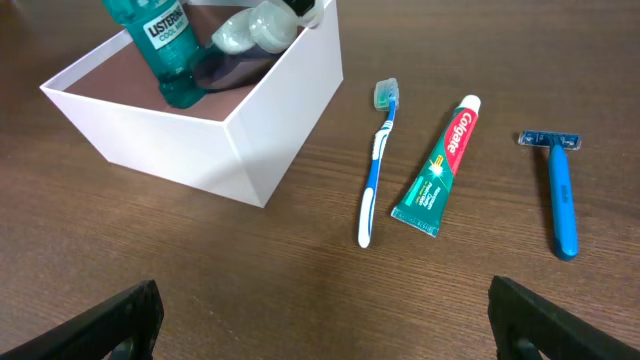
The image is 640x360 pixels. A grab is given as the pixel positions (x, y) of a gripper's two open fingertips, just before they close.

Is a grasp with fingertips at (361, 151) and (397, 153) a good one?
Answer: Yes

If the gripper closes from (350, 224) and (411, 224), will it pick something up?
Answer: No

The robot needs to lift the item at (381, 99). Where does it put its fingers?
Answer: [[361, 153], [397, 154]]

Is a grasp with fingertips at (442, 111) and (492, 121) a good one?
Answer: No

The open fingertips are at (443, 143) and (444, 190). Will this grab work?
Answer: No

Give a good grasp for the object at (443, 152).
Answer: [[419, 153], [473, 169]]

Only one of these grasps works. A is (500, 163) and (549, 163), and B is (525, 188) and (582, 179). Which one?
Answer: B

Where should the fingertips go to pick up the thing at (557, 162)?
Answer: [[528, 187], [581, 189]]

